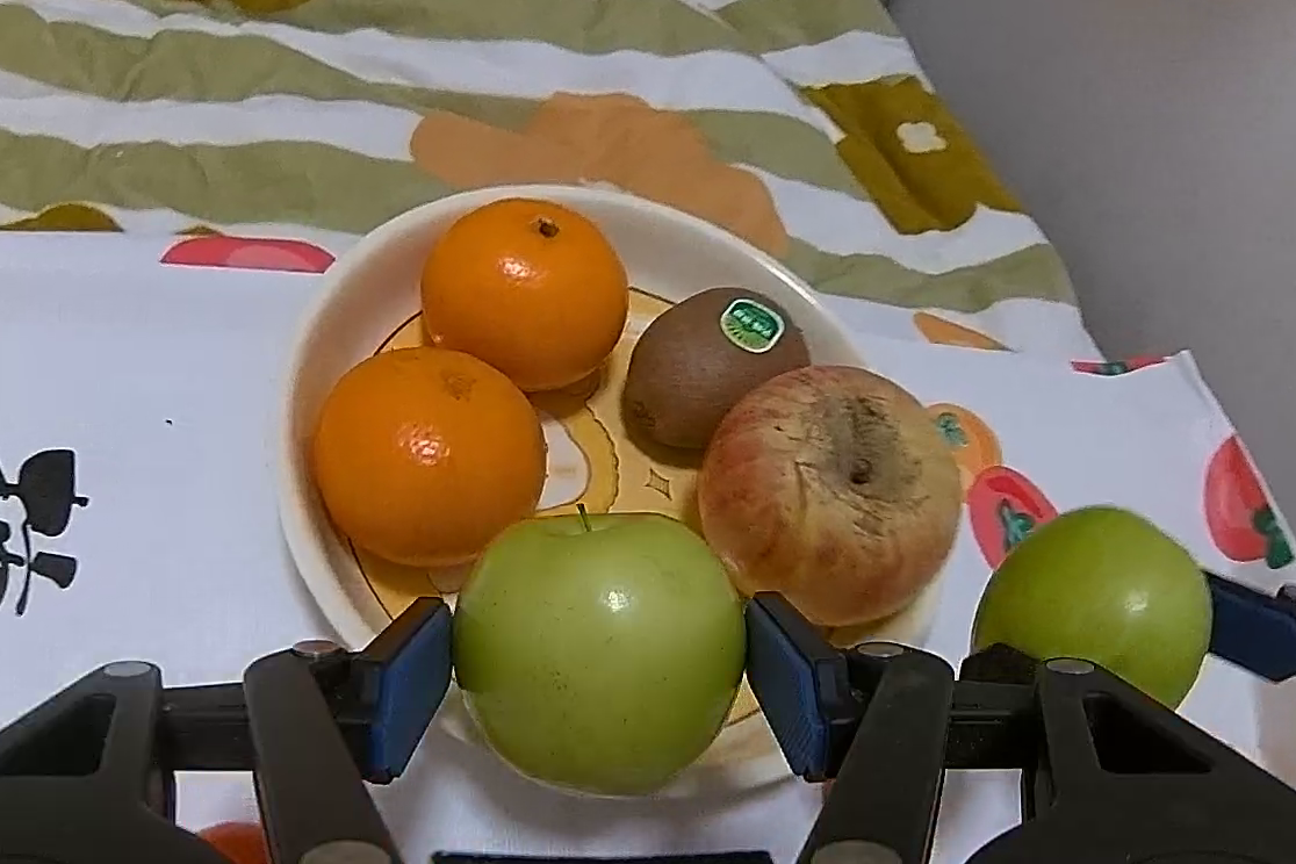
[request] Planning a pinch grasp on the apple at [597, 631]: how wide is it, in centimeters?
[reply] 4.9 centimeters
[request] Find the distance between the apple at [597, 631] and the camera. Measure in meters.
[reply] 0.131 meters
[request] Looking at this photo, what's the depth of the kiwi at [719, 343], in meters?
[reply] 0.253 meters
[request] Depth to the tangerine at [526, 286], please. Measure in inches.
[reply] 9.3 inches
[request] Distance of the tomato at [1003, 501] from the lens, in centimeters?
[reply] 31.8 centimeters
